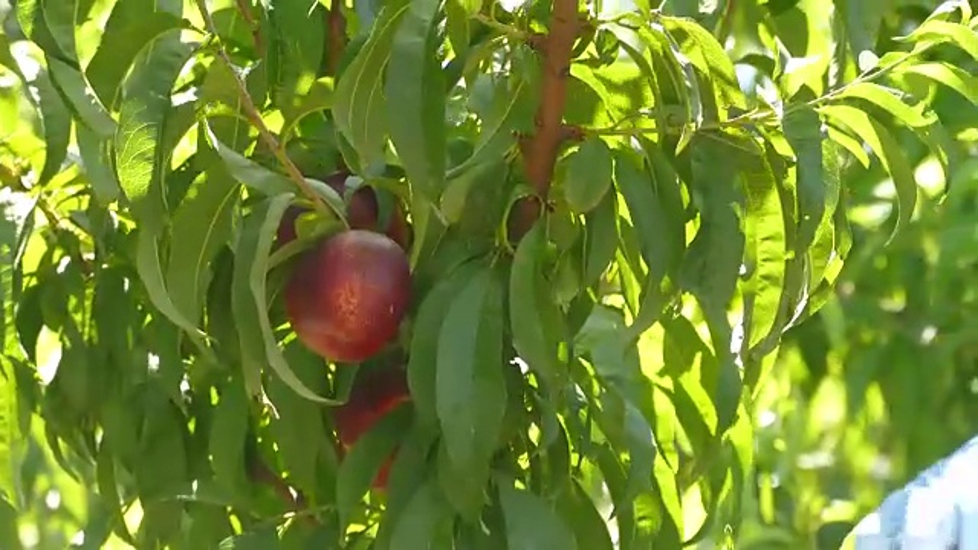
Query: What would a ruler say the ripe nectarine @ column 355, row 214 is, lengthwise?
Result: 6.3 centimeters, roughly.
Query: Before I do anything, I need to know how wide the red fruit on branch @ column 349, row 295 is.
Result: Close to 6.8 centimeters.
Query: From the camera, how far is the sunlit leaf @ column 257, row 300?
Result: Approximately 106.0 centimeters.
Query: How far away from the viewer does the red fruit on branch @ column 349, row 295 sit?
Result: 111.6 centimeters, roughly.
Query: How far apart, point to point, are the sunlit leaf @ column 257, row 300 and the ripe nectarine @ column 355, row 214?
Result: I get 12.9 centimeters.
